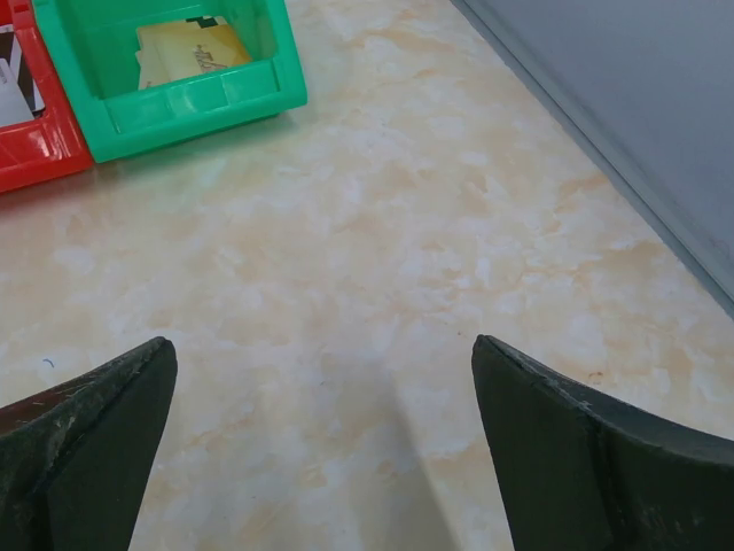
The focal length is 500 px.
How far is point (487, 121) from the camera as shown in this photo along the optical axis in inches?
12.56

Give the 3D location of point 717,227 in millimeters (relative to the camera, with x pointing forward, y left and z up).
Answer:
(287, -195, 27)

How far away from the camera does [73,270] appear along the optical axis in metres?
0.24

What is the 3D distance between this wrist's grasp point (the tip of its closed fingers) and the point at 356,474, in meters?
0.07

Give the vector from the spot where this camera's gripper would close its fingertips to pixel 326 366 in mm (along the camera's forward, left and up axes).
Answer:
(72, 5, -19)

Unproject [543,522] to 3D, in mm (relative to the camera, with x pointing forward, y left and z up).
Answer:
(103, -36, -51)

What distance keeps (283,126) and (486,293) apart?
0.16m

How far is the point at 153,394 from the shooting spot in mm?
125

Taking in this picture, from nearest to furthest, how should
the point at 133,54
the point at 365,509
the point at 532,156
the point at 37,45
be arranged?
the point at 365,509
the point at 37,45
the point at 532,156
the point at 133,54

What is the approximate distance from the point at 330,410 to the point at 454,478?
2.22 inches

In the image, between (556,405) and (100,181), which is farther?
(100,181)

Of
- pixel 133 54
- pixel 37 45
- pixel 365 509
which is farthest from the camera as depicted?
pixel 133 54

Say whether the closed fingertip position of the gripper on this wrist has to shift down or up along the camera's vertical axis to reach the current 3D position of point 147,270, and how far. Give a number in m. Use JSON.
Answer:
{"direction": "up", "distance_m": 0.024}

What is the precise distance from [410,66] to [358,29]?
0.06 m

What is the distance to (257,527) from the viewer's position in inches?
7.21

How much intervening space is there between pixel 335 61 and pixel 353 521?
29.2 cm

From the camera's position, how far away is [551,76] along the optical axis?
0.39 metres

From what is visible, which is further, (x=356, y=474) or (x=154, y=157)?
(x=154, y=157)

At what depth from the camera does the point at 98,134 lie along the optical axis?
0.24 m

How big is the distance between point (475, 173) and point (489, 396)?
0.600ft

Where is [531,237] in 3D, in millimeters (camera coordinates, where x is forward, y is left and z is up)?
(268, -87, 20)

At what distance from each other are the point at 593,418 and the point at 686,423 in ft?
0.54

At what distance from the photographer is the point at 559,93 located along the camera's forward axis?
13.39 inches

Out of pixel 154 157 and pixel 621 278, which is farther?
pixel 154 157

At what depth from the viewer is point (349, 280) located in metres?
0.25

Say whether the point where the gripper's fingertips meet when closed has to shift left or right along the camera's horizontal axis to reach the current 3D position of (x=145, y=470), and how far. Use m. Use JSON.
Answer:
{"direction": "left", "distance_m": 0.043}

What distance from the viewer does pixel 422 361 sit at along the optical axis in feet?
0.74
